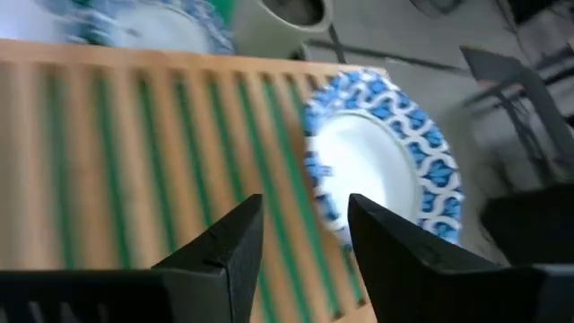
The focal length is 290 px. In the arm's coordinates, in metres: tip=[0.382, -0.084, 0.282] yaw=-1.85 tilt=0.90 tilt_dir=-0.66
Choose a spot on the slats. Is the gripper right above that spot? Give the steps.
Slats: at (285, 168)
Going straight down, the gripper lands at: (226, 255)
Offset right in the picture ≈ 0.046 m
Offset up in the picture ≈ 0.078 m
Picture right, in the arm's axes = (cos(yaw), sin(yaw)) = (cos(-1.85), sin(-1.85)) = (-0.276, -0.961)
Picture up, in the arm's axes = (-sin(yaw), cos(yaw)) = (0.961, -0.276)
Move = offset right * picture right + offset up * picture up = 0.046 * (-0.276, -0.961) + 0.078 * (0.961, -0.276) = (0.062, -0.066) m
Goal = tip + move = (0.382, -0.084) + (0.062, -0.066) = (0.444, -0.150) m
Distance to move = sqrt(0.062^2 + (-0.066)^2) = 0.091 m
Lined up (within 0.02 m)? 0.091 >= 0.02, so no
